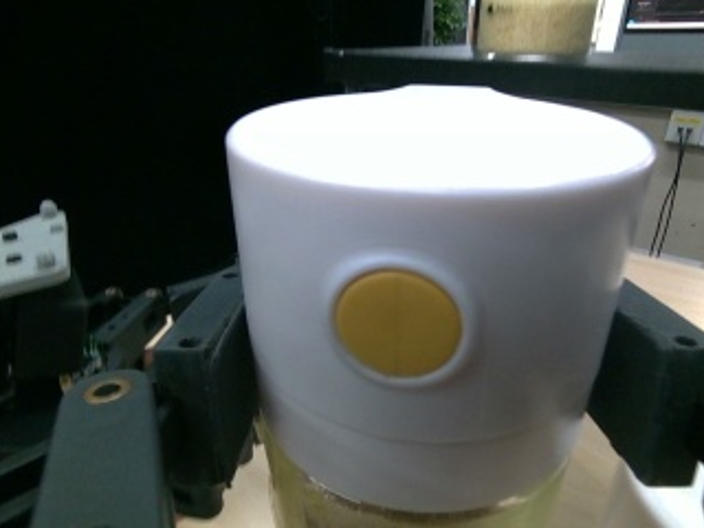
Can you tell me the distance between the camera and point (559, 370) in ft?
0.211

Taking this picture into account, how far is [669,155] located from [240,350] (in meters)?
1.575

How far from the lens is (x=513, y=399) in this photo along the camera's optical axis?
0.207ft

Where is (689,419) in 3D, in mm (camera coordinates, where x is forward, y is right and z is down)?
(68, 50, 23)

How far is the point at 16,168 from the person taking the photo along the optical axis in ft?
3.429

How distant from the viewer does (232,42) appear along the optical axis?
135.5 centimetres

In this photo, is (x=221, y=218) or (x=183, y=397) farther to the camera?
(x=221, y=218)

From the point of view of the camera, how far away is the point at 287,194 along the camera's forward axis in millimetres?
56

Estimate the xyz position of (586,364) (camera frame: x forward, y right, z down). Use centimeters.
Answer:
(6.8, 3.4, 1.5)

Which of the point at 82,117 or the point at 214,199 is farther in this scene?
the point at 214,199

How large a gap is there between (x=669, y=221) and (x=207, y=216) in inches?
54.67

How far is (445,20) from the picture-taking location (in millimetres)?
4221

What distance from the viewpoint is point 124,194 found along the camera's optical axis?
1.251 meters

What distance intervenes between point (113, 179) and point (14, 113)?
25.0 cm

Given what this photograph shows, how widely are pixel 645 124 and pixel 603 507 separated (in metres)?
1.396

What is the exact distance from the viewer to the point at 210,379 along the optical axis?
6.9 cm

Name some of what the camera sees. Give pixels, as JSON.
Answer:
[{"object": "white-lidded clear jar", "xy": [434, 331]}]

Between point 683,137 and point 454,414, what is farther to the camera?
point 683,137
